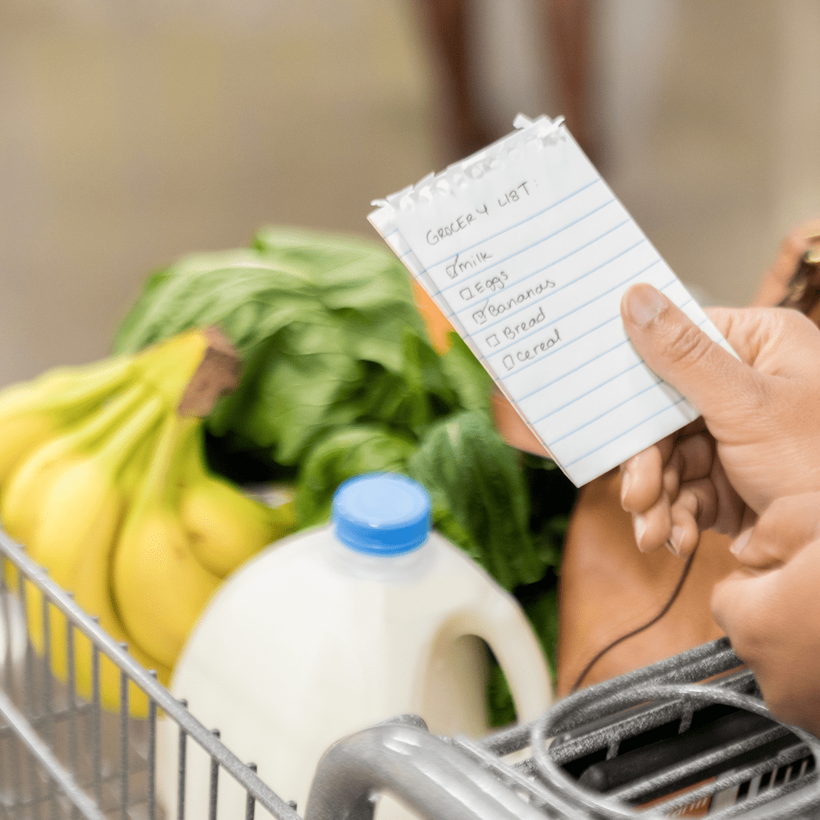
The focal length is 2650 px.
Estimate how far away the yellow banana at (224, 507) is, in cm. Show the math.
Edges: (186, 442), (288, 529)
Physical span: about 5.5 cm
Span in pixels = sqrt((288 - 186)^2 + (529 - 442)^2) = 134 px
Distance = focal length * physical span / span in pixels = 2650 * 5.5 / 134 = 108.8 cm
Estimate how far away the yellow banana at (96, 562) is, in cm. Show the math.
Edges: (61, 469), (116, 709)
Physical span: about 10.0 cm
Span in pixels = sqrt((116 - 61)^2 + (709 - 469)^2) = 246 px
Distance = focal length * physical span / span in pixels = 2650 * 10.0 / 246 = 107.7 cm
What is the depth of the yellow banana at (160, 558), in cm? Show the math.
Edges: (174, 415), (168, 669)
Physical span: about 10.3 cm
Span in pixels = sqrt((174 - 168)^2 + (669 - 415)^2) = 254 px
Distance = focal length * physical span / span in pixels = 2650 * 10.3 / 254 = 107.5 cm
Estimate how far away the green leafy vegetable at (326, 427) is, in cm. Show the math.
Edges: (213, 252), (554, 674)
Physical span: about 22.9 cm
Span in pixels = sqrt((554 - 213)^2 + (674 - 252)^2) = 543 px
Distance = focal length * physical span / span in pixels = 2650 * 22.9 / 543 = 111.8 cm
